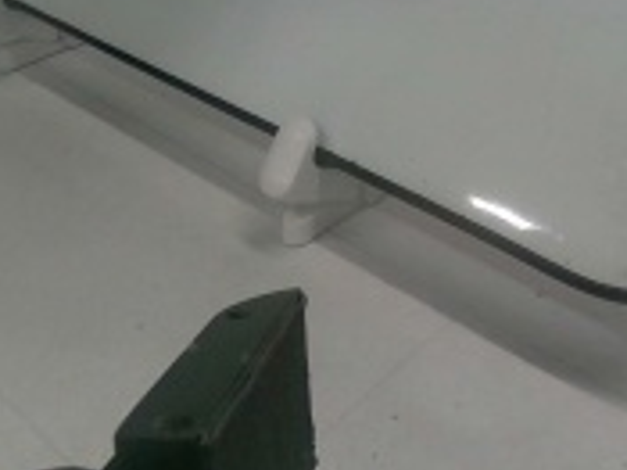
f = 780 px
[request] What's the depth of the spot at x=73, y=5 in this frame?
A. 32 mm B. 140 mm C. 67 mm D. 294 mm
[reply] D
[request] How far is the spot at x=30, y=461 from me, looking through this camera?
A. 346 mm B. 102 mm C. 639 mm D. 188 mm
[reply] D
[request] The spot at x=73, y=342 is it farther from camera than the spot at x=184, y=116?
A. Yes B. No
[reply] B
